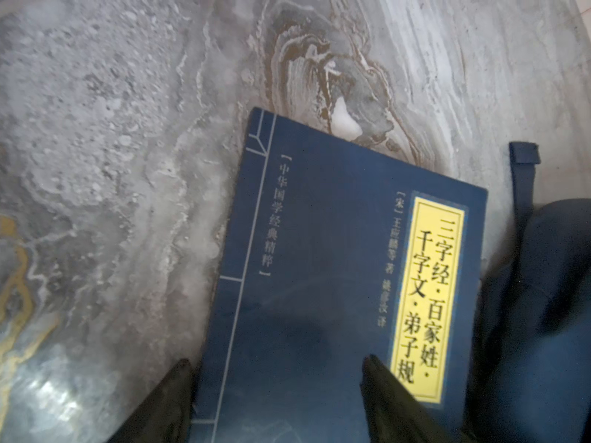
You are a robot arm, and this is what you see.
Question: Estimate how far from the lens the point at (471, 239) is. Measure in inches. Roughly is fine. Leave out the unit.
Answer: 5

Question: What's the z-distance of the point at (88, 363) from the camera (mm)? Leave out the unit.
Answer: 79

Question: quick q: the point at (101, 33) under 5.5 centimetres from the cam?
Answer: no

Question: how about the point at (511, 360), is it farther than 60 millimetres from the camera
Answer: yes

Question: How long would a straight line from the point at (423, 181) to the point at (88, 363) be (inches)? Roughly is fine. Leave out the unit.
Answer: 6

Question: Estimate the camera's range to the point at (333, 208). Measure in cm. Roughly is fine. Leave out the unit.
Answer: 11

